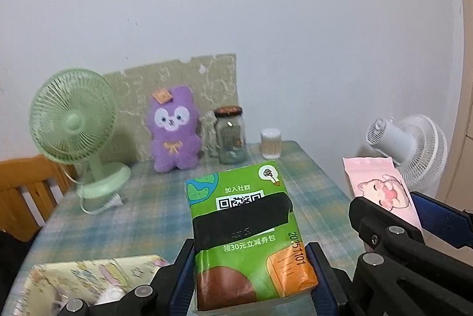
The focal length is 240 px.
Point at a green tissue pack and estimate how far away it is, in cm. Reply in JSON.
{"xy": [244, 242], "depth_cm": 10.2}
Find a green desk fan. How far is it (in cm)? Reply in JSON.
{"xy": [74, 119], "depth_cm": 39.5}
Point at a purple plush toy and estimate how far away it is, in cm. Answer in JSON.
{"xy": [175, 131], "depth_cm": 57.9}
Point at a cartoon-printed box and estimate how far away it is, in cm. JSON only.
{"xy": [89, 264], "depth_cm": 22.7}
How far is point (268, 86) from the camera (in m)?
0.670
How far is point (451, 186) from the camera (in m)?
0.929
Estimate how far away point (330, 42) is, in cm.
63.1
